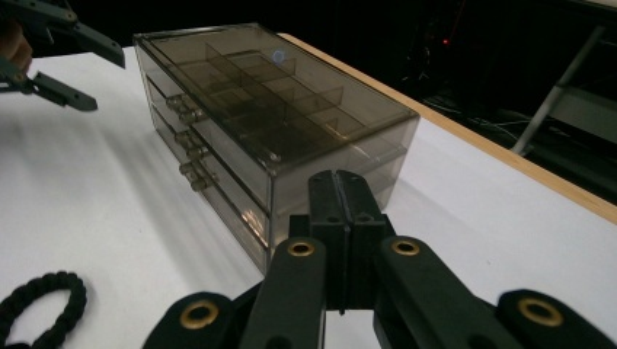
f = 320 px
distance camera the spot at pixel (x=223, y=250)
Somewhere near 248 mm.
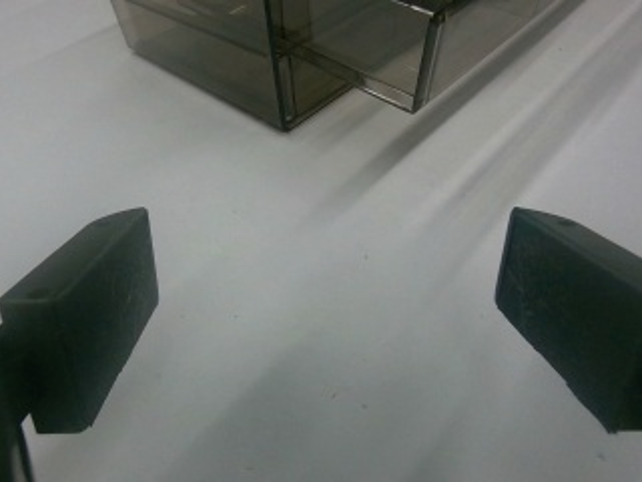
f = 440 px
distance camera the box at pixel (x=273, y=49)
Somewhere near 160 mm.
